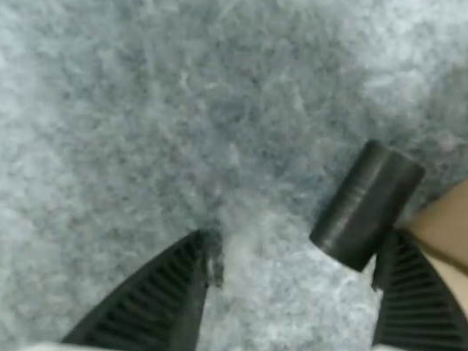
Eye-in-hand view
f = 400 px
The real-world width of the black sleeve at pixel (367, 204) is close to 1.8 cm.
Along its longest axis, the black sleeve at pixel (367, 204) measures 3.4 cm.
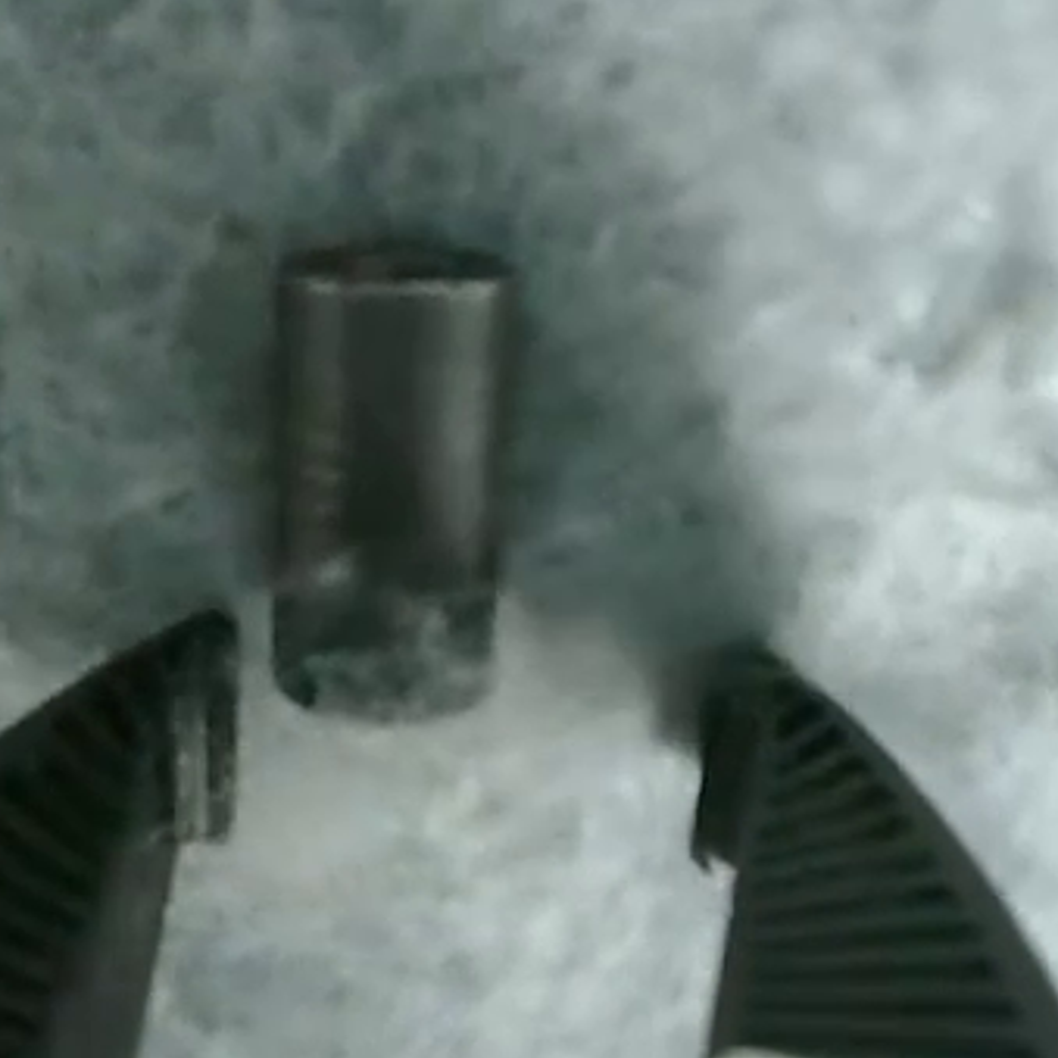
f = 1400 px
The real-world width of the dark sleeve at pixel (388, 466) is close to 1.8 cm.
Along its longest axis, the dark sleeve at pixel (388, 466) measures 3.7 cm.
